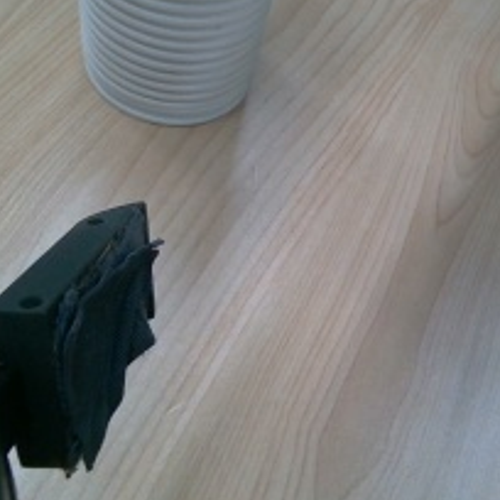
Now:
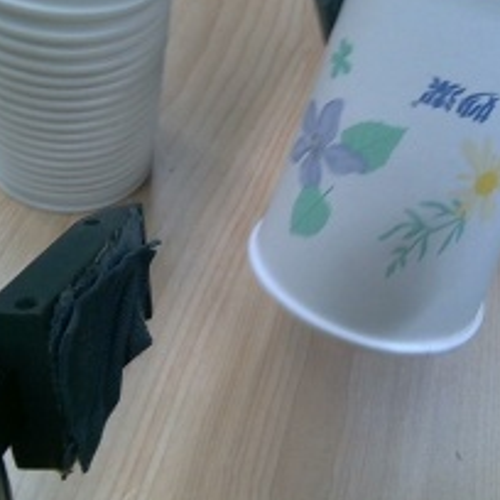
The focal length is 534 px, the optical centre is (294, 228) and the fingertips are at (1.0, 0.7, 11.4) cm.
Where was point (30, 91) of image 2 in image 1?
[137, 1]
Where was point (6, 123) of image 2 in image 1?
[109, 30]
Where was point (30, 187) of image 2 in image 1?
[125, 95]
